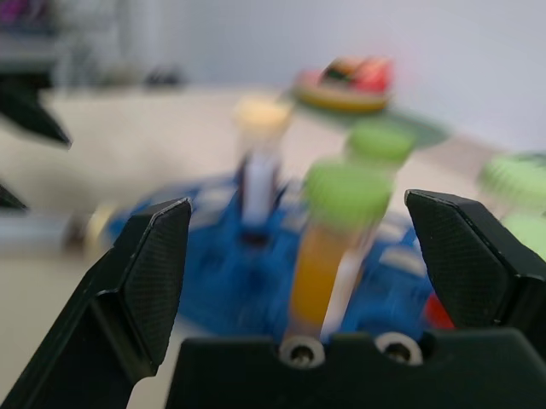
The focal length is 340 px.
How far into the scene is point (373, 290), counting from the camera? Close to 181 mm.
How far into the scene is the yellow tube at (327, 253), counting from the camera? Close to 134 mm.
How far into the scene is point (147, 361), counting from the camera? Close to 69 mm.
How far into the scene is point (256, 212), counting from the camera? Close to 222 mm.
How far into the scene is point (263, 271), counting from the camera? Close to 185 mm.
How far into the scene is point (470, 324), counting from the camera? Close to 72 mm.
